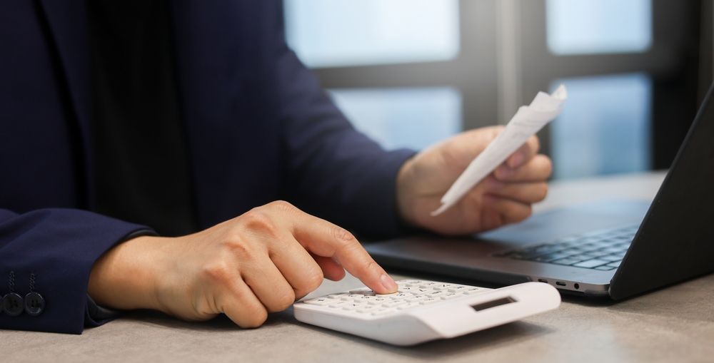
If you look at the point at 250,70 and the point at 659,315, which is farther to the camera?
the point at 250,70

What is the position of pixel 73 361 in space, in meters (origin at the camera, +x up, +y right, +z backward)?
(-0.13, -0.20, -0.43)

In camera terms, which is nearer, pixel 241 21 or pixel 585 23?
pixel 241 21

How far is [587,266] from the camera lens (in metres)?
0.56

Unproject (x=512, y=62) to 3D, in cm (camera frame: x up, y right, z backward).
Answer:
(47, 61, -240)

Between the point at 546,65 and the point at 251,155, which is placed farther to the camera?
the point at 546,65

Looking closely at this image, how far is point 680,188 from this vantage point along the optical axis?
0.47 metres

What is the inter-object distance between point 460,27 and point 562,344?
2.15 m

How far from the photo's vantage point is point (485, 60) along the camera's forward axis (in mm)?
2402

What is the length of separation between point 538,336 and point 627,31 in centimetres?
269

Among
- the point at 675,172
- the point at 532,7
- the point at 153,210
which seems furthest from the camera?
the point at 532,7

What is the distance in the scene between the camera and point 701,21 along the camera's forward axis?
2699 mm

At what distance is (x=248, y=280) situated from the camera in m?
0.49

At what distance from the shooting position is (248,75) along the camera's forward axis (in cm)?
99

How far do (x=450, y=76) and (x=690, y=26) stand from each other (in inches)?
46.1

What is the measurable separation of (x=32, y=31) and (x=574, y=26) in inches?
90.6

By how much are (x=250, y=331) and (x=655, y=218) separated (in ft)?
1.07

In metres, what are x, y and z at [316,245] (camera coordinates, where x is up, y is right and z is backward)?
(-0.05, -0.03, -0.52)

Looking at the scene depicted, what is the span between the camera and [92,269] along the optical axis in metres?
0.54

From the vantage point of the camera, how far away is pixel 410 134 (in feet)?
9.04

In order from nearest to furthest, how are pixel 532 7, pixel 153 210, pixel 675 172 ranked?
pixel 675 172 < pixel 153 210 < pixel 532 7

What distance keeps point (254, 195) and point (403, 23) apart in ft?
5.85

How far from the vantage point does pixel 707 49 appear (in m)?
2.68
